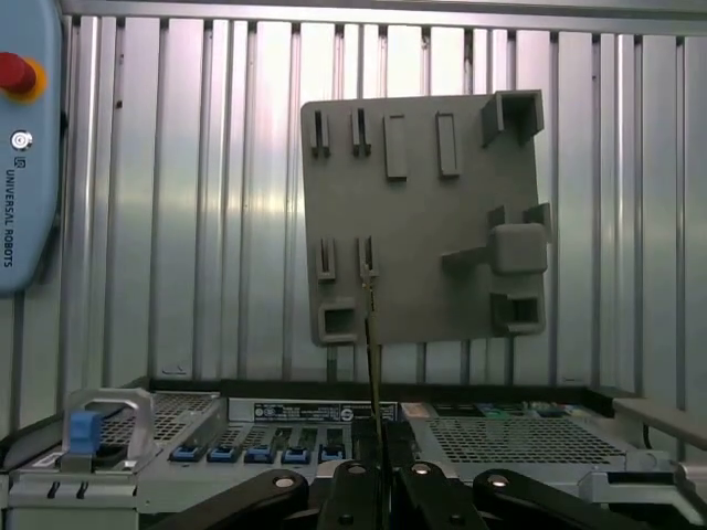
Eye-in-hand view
Planning a pinch grasp: is the plate narrower than the 8 centimetres finger gap?
no
How far is the plate from where the picture was taken, in centimetres?
38.4 centimetres
From the camera, how far is the blue-grey pendant, in centimetres?
35.3 centimetres
